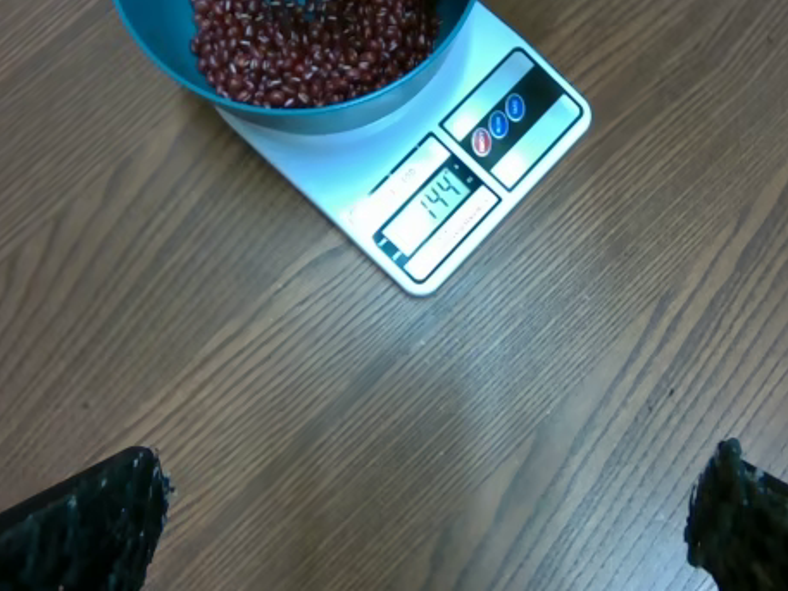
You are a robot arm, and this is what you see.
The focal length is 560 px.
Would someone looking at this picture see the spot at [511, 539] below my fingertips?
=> yes
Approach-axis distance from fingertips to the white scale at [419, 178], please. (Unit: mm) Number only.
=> 235
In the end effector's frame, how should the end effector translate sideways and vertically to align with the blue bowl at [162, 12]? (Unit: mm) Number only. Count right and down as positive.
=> [-132, -71]
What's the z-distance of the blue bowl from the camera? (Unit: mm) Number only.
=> 266
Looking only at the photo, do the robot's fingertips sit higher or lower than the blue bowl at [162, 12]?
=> lower
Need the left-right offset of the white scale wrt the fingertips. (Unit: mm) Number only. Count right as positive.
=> -10
